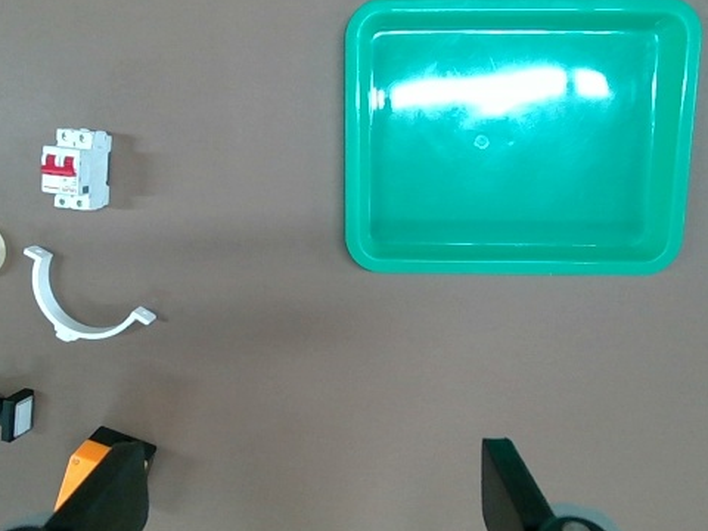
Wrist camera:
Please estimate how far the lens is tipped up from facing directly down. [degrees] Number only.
12
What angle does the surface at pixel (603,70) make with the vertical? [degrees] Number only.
89
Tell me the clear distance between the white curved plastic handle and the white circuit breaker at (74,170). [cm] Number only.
6.6
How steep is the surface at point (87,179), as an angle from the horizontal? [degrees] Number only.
87
